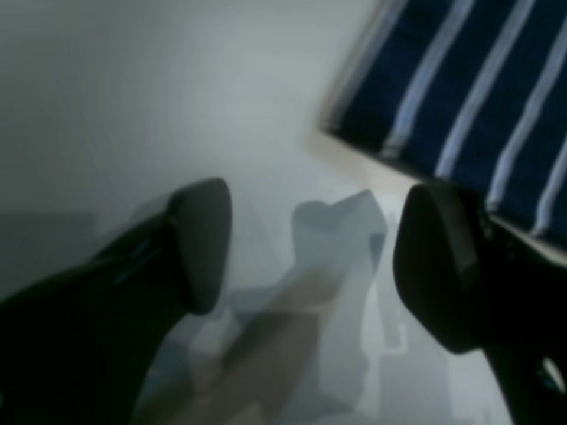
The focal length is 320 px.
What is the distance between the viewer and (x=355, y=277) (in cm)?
12.5

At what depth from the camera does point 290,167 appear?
12.4 cm

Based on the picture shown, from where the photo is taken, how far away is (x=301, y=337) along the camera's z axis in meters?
0.123

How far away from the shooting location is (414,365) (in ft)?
0.407

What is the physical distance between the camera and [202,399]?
121 mm

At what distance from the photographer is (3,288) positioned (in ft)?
0.387

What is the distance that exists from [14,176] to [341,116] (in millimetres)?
116

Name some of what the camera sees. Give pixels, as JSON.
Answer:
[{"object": "t-shirt", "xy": [530, 117]}]

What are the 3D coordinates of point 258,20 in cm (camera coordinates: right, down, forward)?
(-0.9, -7.3, 12.4)

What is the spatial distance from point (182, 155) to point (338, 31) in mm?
77

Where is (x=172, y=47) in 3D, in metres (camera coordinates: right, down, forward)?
(-0.040, -0.060, 0.123)

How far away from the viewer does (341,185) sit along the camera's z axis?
0.409ft

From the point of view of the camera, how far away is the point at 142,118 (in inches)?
4.81

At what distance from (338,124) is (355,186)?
0.025m

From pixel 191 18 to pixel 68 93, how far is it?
51 millimetres
